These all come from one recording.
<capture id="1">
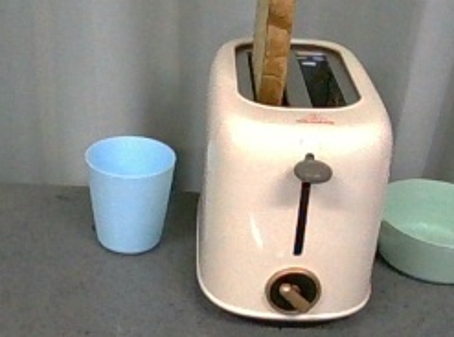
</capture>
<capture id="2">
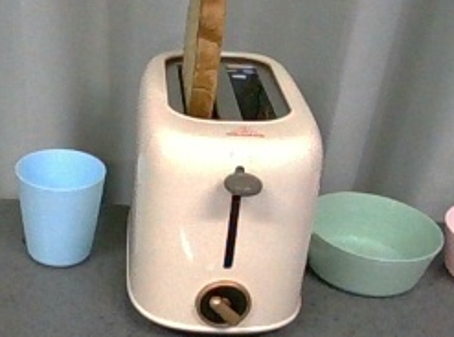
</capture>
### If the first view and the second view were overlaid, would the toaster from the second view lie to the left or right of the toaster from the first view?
Left

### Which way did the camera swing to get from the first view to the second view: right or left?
Right

